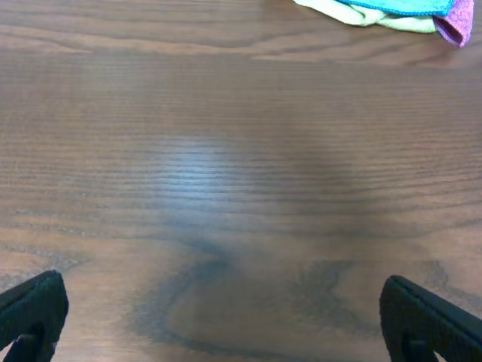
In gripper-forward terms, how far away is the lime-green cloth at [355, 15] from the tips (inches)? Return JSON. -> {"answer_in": 11.1}
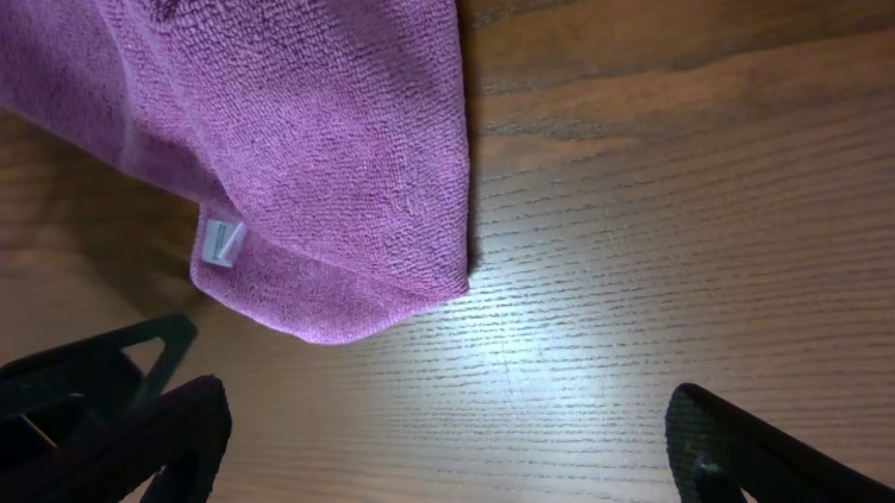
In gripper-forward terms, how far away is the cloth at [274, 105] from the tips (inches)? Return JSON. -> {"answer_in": 3.3}
